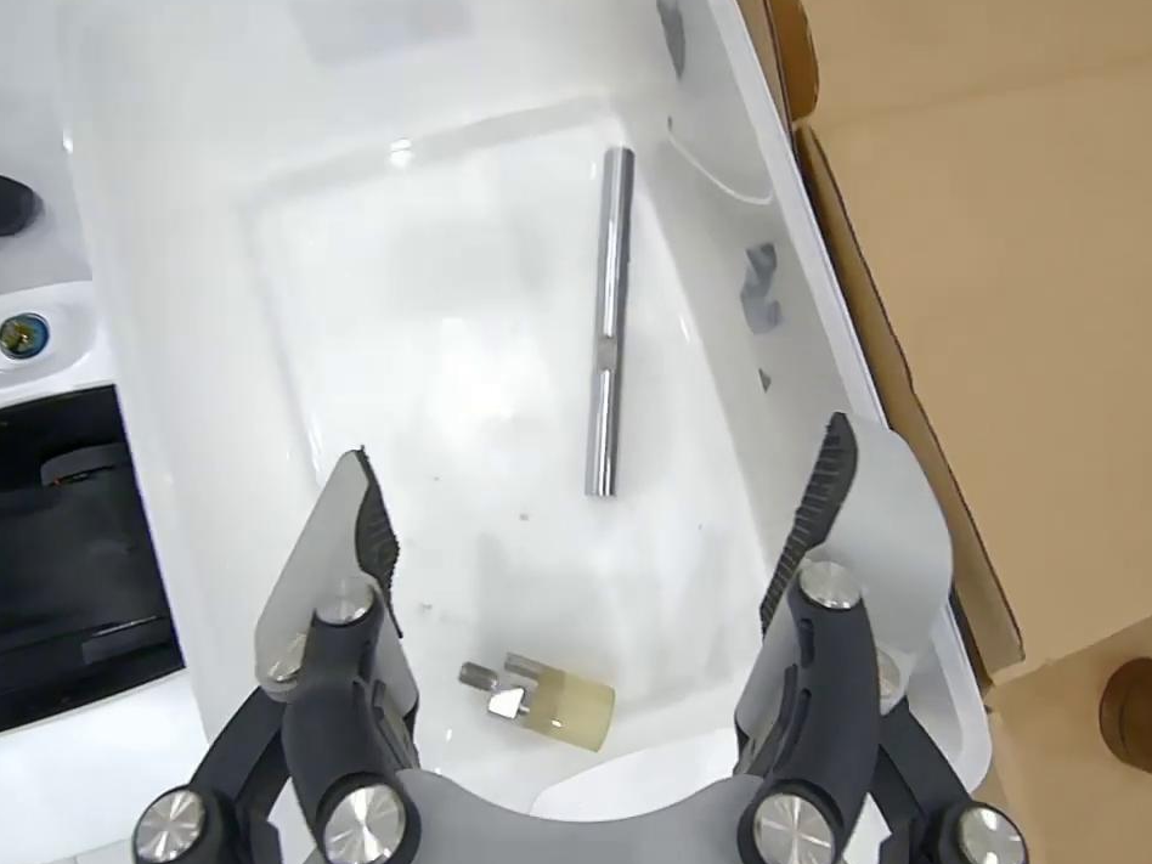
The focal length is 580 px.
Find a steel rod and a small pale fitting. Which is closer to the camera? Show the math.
Steel rod: pixel (608, 320), depth ≈ 24.6 cm
Small pale fitting: pixel (537, 699), depth ≈ 21.6 cm
Depths: 21.6 < 24.6
Answer: small pale fitting
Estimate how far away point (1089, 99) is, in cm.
22.4
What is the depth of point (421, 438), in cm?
24.3
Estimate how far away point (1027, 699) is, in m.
0.249
